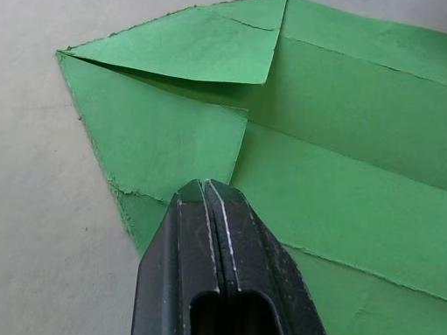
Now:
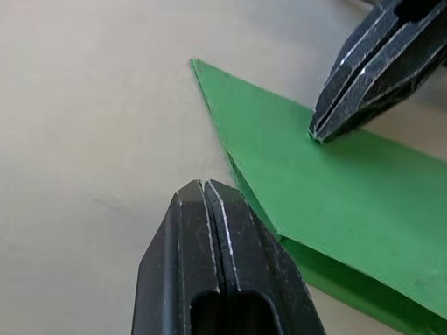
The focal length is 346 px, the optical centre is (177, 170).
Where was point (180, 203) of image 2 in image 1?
on the gripper
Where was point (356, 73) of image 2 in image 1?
moved
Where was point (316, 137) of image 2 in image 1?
moved
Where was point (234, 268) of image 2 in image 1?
on the gripper
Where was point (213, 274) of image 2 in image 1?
on the gripper
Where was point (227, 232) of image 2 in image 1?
on the gripper
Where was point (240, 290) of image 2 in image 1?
on the gripper
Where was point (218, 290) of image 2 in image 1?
on the gripper
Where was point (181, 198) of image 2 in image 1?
on the gripper
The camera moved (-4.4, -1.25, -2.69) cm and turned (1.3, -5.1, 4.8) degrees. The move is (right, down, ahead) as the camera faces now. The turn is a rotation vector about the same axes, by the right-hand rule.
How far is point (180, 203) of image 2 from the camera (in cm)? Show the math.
Match in image 1: it moves with the camera, so can't triangulate
Depth by eye: about 7.5 cm
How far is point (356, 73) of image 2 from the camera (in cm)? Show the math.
Match in image 1: it moved, so can't triangulate
Depth by eye: about 12.3 cm
